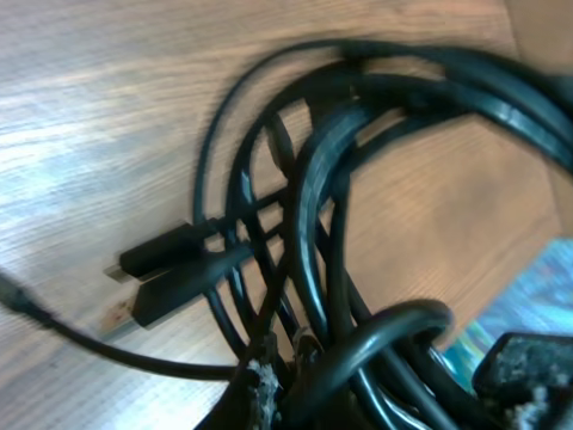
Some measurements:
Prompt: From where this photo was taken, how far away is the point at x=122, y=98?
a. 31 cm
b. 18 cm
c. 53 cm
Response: a. 31 cm

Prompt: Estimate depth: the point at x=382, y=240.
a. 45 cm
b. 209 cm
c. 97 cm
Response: a. 45 cm

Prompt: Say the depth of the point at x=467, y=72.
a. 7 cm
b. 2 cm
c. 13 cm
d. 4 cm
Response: a. 7 cm

